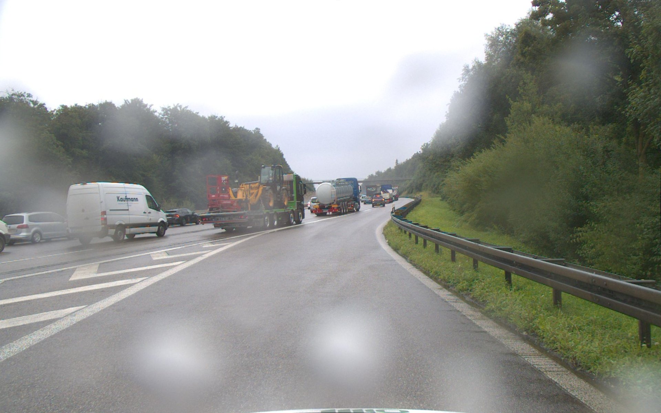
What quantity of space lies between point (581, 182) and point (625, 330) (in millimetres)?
11065

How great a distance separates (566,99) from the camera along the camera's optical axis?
1972 centimetres

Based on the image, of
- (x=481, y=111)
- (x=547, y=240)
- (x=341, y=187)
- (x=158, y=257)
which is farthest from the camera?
(x=341, y=187)

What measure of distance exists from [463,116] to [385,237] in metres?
27.3

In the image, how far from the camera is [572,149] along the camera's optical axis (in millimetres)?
18794

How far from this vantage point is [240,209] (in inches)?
1178

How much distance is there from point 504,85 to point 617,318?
139ft

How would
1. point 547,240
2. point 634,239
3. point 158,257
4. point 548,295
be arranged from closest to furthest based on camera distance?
point 548,295 < point 634,239 < point 158,257 < point 547,240

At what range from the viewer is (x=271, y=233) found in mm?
26584

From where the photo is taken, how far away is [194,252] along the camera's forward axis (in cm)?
1744

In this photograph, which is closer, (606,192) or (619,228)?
(619,228)

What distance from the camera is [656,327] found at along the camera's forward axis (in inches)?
207

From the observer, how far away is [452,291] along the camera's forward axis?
9.77 meters

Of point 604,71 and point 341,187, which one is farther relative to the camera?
point 341,187

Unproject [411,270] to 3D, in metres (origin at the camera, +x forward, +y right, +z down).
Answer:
(12.68, 1.74, 1.46)

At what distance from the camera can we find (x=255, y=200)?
31199 millimetres

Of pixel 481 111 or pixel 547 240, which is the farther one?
pixel 481 111

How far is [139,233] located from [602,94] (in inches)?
811

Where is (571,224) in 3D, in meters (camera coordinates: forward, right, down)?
(16.78, 7.12, 0.60)

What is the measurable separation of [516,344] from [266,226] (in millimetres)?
25167

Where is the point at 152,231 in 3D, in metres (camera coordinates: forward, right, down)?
(27.78, -9.17, 1.36)

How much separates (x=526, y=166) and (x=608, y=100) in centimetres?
390

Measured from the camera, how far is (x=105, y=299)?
887 centimetres
